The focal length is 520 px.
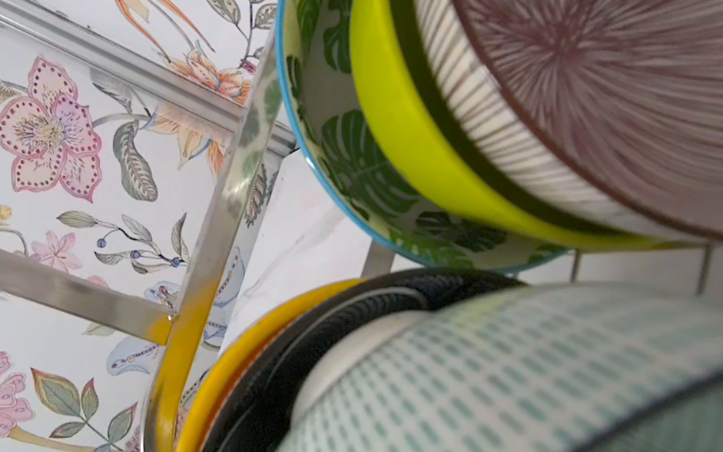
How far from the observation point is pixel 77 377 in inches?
24.36

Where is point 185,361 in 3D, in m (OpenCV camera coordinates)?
(-0.065, 0.046, 0.177)

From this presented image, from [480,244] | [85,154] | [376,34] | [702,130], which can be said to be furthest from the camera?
[85,154]

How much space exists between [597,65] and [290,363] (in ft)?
0.362

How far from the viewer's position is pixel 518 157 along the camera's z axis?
0.108 metres

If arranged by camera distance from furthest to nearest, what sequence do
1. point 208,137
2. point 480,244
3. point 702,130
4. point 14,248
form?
point 208,137 > point 14,248 > point 480,244 > point 702,130

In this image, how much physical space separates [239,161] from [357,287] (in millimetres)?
98

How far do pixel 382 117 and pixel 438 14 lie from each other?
35 millimetres

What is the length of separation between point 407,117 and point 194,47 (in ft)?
1.832

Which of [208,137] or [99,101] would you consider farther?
[208,137]

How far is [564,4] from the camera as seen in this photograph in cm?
15.7

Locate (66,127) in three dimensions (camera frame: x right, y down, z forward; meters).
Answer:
(-0.395, -0.127, 0.633)

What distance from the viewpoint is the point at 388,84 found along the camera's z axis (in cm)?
12.3

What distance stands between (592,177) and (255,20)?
0.495 metres

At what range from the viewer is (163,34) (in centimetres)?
59.9

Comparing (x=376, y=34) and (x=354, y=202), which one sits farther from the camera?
(x=354, y=202)

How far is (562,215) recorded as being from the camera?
0.416 feet

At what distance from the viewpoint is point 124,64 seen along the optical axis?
652 millimetres

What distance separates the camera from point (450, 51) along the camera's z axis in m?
0.105

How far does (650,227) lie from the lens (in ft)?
0.346

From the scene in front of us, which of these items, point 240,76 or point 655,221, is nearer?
point 655,221

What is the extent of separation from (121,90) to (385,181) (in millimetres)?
638

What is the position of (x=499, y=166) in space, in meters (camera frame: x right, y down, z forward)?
(0.027, -0.011, 0.118)
